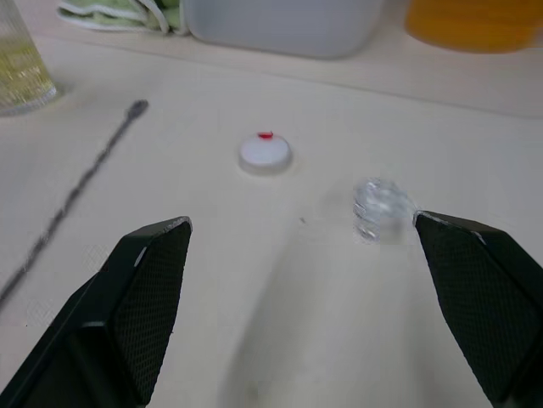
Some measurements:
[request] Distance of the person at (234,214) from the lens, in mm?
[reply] Not visible
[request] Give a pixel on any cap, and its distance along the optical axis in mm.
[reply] (265,152), 247 mm
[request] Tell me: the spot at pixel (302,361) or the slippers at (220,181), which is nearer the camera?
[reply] No slippers visible
